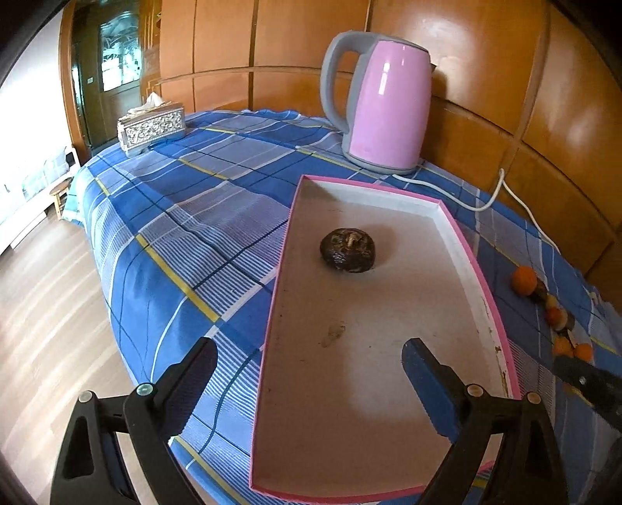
Estimate how far from the lens the kettle at (383, 103) is. (in cm) No need to be exact.
about 28 centimetres
How do the point at (348, 220) and the dark round fruit at (348, 248) compare, which is closer to the camera?
the dark round fruit at (348, 248)
Which of the point at (302, 140) and the pink-rimmed tray at (487, 307) is at the front, depth-wise?
the pink-rimmed tray at (487, 307)
How far from the camera would you say the point at (385, 100) is, in cm? No need to be exact.
about 28 centimetres
How far does the point at (311, 94) lie from the point of view of this shot, in cm? No need to be exact.
about 52 centimetres
distance from the pink-rimmed tray at (487, 307) to the point at (348, 220), in cm? No need to be exact.
about 17 centimetres
Say the depth of the point at (325, 359). (in cm) No need to be exact.
about 15 centimetres
